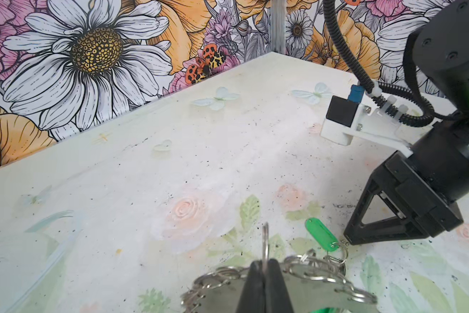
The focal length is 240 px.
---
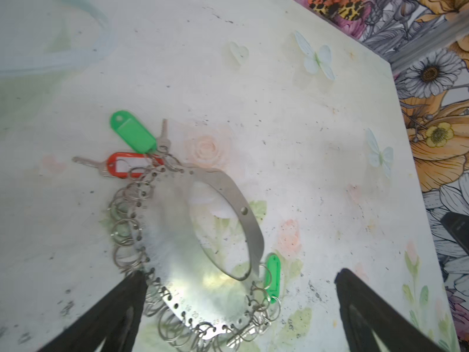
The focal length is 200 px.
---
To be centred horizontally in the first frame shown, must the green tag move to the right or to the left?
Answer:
left
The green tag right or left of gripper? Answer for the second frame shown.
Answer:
left
